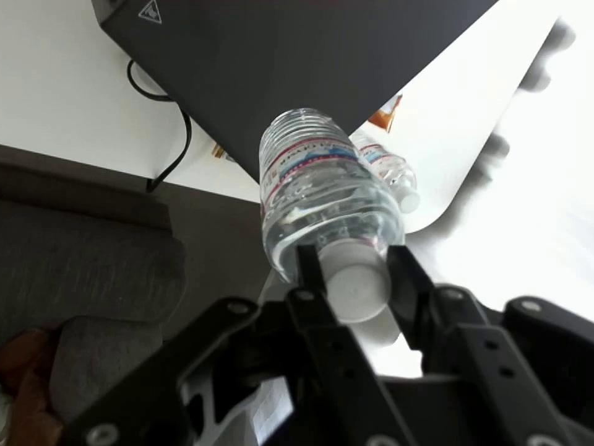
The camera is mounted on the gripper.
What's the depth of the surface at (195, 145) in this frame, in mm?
587 mm
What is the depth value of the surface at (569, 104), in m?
0.692 m
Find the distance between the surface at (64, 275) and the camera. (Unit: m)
0.957 m
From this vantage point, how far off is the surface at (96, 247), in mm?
1001 mm
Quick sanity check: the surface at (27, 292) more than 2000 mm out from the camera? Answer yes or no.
No
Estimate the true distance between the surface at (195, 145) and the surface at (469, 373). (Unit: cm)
53.8 cm
